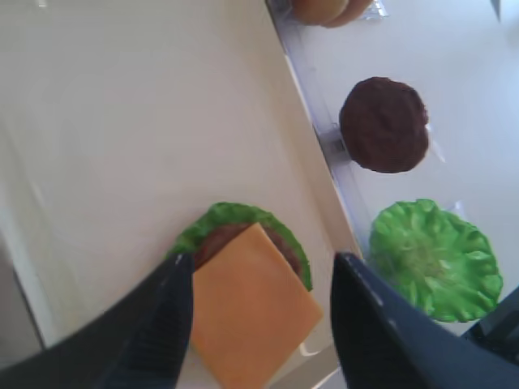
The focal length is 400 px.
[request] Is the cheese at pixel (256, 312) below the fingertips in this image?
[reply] yes
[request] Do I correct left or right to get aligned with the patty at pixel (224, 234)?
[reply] left
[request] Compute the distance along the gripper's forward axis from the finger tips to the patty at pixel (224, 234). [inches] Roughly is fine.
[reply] 5 in
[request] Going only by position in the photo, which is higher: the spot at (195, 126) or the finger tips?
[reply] the spot at (195, 126)
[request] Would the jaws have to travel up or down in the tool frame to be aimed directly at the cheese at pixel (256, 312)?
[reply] down
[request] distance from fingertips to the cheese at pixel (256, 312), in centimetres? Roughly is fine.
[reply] 16 cm
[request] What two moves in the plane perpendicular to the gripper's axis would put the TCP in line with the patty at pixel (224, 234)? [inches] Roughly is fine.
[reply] left by 1 in / down by 3 in
